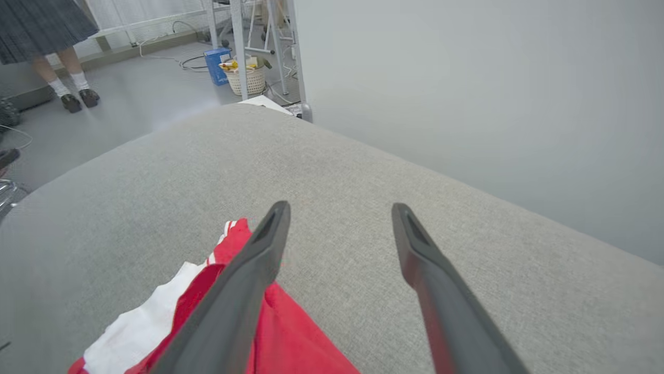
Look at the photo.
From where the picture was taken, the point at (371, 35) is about 56.0 cm away.
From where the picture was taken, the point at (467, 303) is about 6.5 cm away.
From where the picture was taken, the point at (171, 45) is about 290.5 cm away.
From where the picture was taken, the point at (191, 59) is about 250.1 cm away.
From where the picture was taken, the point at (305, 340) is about 20.0 cm away.
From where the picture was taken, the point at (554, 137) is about 42.0 cm away.
